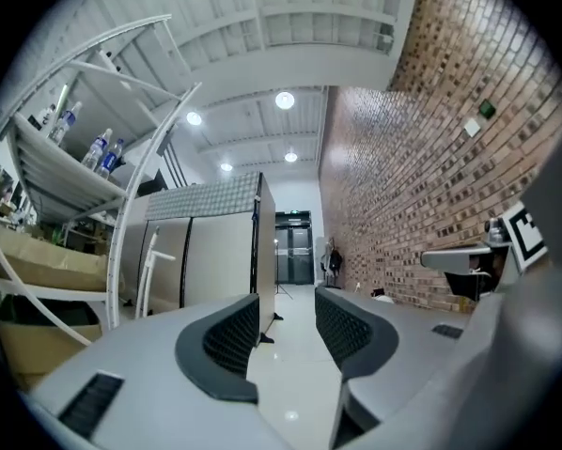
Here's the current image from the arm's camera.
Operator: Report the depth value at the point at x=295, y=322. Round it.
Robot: 1.7 meters
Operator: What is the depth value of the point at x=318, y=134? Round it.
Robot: 4.8 meters
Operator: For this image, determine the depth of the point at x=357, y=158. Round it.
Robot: 2.1 meters
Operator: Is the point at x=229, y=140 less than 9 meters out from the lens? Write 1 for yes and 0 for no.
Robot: 1
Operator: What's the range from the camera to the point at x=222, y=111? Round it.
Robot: 4.1 meters
